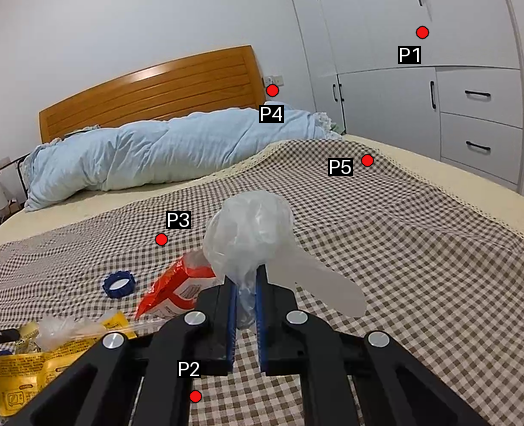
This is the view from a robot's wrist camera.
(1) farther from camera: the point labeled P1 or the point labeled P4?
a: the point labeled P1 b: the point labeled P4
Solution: b: the point labeled P4
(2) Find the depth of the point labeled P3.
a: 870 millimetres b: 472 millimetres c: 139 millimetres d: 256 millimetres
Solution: b: 472 millimetres
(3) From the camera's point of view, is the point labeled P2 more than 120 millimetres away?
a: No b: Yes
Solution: b: Yes
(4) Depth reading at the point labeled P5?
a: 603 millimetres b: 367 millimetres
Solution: a: 603 millimetres
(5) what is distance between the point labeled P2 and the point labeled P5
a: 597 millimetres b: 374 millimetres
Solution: a: 597 millimetres
